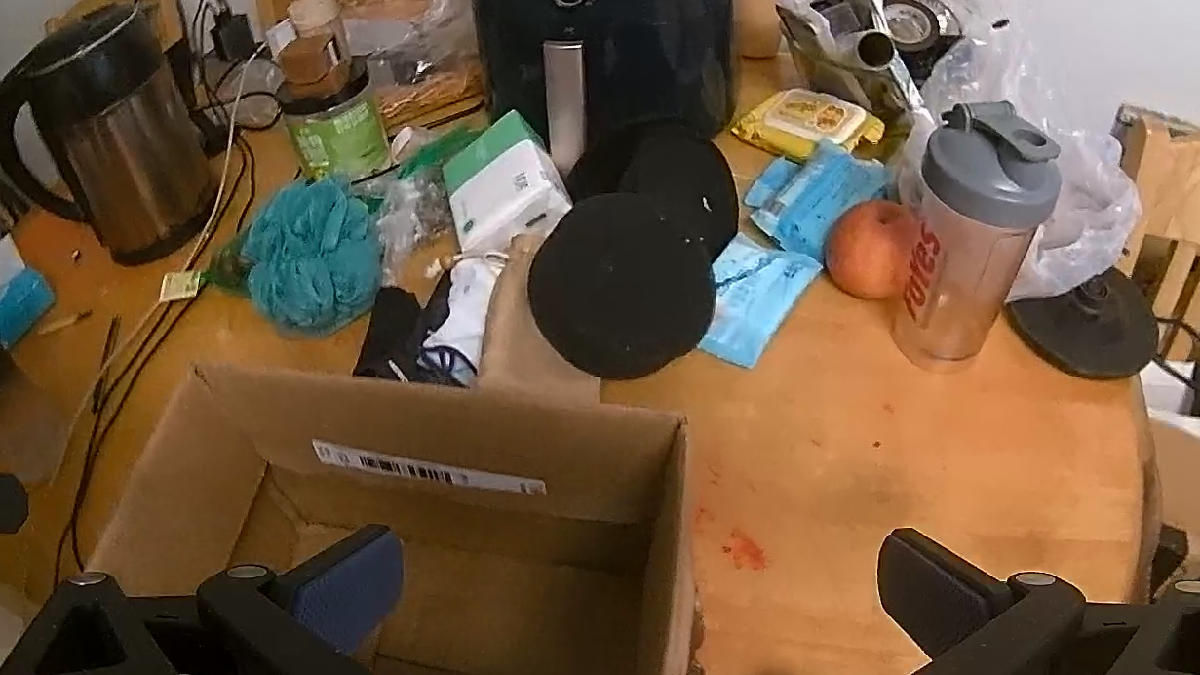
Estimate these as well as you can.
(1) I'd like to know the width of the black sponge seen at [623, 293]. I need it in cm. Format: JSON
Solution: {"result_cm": 12.3}
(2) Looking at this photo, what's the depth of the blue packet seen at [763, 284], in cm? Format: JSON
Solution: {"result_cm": 56.7}
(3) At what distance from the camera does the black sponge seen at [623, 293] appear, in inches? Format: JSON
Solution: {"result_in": 19.2}
